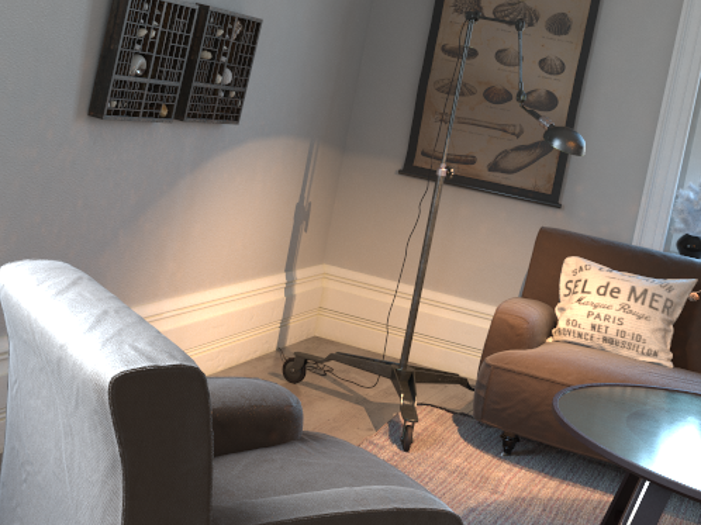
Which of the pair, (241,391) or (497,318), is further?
(497,318)

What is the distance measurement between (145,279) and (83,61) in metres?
1.00

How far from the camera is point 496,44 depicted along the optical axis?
229 inches

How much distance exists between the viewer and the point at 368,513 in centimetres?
229

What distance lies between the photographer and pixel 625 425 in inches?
140

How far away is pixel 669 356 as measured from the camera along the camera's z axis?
489cm

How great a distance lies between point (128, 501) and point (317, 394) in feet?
10.1

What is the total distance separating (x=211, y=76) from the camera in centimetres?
442

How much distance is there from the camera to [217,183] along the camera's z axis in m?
4.84

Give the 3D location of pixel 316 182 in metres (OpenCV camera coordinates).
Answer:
(-0.16, -0.38, 5.86)

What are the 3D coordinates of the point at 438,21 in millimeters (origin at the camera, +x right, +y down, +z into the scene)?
(418, -1142, 5892)

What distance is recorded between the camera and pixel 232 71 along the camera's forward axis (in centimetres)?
459

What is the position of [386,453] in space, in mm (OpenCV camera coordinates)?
(122, 662, 4418)

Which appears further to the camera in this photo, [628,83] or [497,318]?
[628,83]

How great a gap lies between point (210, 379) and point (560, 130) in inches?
73.1

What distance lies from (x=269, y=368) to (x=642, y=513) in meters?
2.37

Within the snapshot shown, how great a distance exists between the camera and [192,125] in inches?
178

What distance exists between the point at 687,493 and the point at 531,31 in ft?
10.3

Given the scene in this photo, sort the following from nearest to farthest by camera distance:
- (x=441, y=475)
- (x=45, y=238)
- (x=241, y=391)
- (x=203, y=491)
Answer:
(x=203, y=491), (x=241, y=391), (x=45, y=238), (x=441, y=475)

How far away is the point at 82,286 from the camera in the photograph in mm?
2468

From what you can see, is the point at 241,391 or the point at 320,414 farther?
the point at 320,414

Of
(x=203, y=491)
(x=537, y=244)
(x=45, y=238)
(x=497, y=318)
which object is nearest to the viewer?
(x=203, y=491)

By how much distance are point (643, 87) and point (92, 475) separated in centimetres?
408
